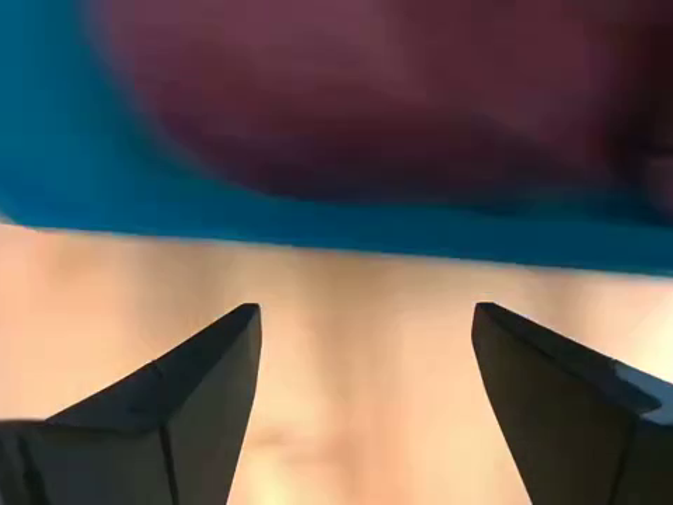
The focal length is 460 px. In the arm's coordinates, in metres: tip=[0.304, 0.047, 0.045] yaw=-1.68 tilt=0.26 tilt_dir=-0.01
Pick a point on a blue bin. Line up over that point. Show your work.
Blue bin: pixel (70, 169)
Going straight down, the gripper lands at: (368, 287)
Gap right in the picture ≈ -0.104 m
Gap up in the picture ≈ 0.042 m
Picture right, in the arm's axes = (cos(yaw), sin(yaw)) = (cos(-1.68), sin(-1.68)) = (-0.109, -0.994)
Picture up, in the arm's axes = (-sin(yaw), cos(yaw)) = (0.994, -0.109)
Move = gap right · picture right + gap up · picture up = -0.104 · (-0.109, -0.994) + 0.042 · (0.994, -0.109) = (0.053, 0.099) m
Target = tip + move = (0.304, 0.047) + (0.053, 0.099) = (0.357, 0.146) m
Length of the move = √(0.053² + 0.099²) = 0.112 m
Lined up before the move (within 0.02 m)? 0.112 ≥ 0.02, so no
